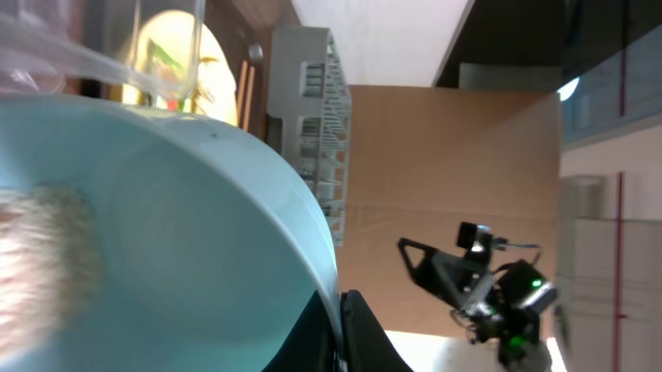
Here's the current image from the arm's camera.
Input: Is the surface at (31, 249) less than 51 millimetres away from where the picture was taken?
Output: no
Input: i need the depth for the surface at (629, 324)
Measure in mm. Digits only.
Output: 2188
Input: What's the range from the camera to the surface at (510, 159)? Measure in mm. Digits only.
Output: 1161
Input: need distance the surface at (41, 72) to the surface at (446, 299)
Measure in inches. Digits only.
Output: 18.6
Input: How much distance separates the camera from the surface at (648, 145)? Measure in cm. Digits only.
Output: 193.6
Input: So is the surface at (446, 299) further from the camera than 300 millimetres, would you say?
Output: yes
